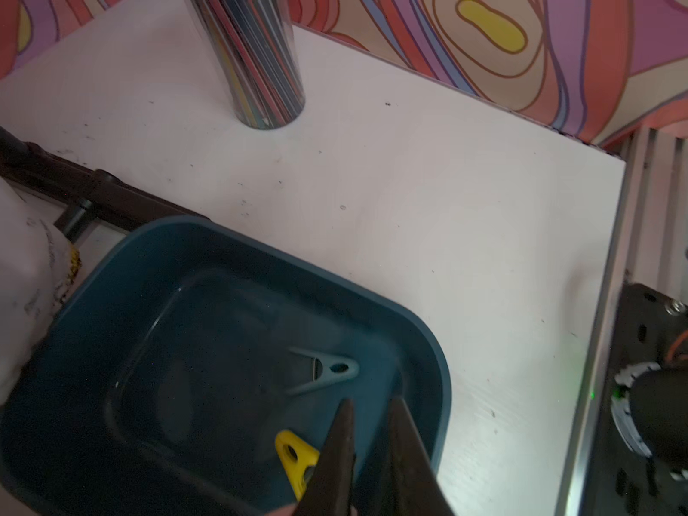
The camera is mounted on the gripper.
Measured from the camera, the spot at column 535, row 368 is 22.9 cm away.
Measured point to point, the spot at column 277, row 68 and the spot at column 285, row 271 are 19.6 cm apart.
The spot at column 209, row 442 and the spot at column 659, row 231 are 44.5 cm apart.
The nearer to the camera, of the spot at column 277, row 68 and the spot at column 265, row 459, is the spot at column 265, row 459.
Of the spot at column 659, row 231 and the spot at column 656, row 448, the one sitting further away is the spot at column 659, row 231.
The spot at column 209, row 442 sits 22.1 cm from the camera.
Judging by eye, the spot at column 285, row 271 is 21.9 cm from the camera.
